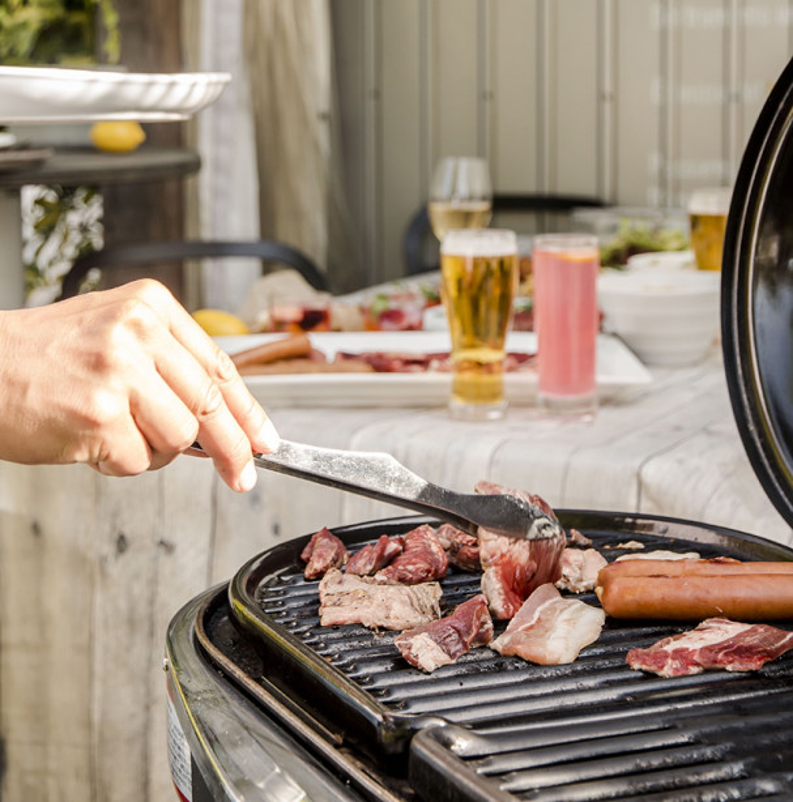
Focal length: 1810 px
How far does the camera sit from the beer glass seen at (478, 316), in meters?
That's 1.462 m.
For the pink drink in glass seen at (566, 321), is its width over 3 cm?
yep
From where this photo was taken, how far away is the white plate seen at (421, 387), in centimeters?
152.6 cm, roughly.
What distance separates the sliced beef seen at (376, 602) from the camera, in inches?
I'd say 43.0 in.
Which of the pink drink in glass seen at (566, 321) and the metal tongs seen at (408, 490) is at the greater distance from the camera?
It would be the pink drink in glass.
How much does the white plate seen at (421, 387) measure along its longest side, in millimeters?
I make the white plate seen at (421, 387) about 349 mm.
